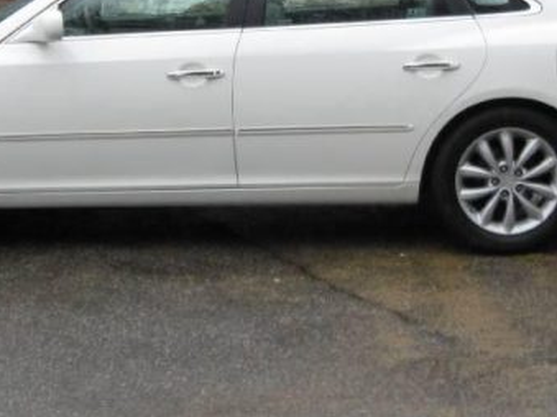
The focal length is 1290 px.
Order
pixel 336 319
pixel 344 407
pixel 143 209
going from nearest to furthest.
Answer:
pixel 344 407 → pixel 336 319 → pixel 143 209

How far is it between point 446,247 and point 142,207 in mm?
1641

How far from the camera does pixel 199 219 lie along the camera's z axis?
22.9ft

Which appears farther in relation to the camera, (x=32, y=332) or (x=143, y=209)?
(x=143, y=209)

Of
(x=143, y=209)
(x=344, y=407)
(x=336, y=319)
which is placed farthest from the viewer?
(x=143, y=209)

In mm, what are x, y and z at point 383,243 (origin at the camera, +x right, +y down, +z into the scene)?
(523, 173, 6471)

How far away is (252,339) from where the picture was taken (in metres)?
5.09

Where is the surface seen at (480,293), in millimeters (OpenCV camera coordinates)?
(877, 364, 5673)

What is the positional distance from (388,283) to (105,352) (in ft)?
4.76

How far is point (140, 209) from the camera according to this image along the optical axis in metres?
7.20

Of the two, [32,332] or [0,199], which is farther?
[0,199]

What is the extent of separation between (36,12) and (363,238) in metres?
1.98

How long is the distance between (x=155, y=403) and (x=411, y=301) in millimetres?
1493

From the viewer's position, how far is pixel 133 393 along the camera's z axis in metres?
4.54

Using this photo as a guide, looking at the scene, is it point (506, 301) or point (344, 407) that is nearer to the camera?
point (344, 407)

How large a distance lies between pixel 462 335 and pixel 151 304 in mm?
1317

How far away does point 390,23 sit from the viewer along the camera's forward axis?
19.9 feet

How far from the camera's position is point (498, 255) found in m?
6.18

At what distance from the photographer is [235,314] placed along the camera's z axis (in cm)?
539

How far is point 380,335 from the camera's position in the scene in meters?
5.13

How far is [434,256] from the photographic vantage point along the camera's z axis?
6.22 metres

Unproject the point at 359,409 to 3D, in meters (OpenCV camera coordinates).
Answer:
(0.27, 0.67, 4.40)

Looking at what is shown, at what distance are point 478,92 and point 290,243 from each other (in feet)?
4.06
